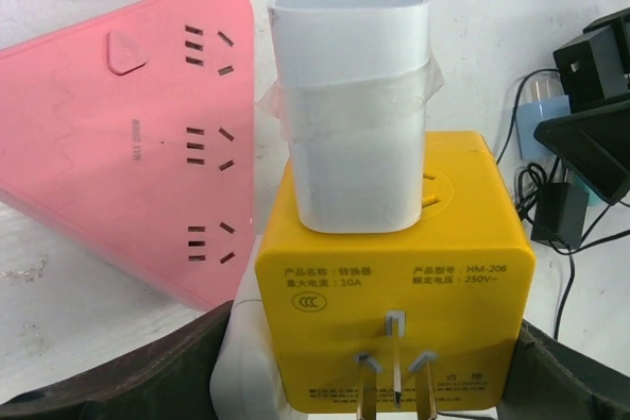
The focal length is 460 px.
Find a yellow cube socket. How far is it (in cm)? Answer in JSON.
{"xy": [394, 307], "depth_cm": 10.1}
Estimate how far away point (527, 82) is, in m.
0.364
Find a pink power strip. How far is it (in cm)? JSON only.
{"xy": [94, 121], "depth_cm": 16.8}
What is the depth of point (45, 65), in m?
0.157
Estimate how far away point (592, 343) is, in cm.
44.4
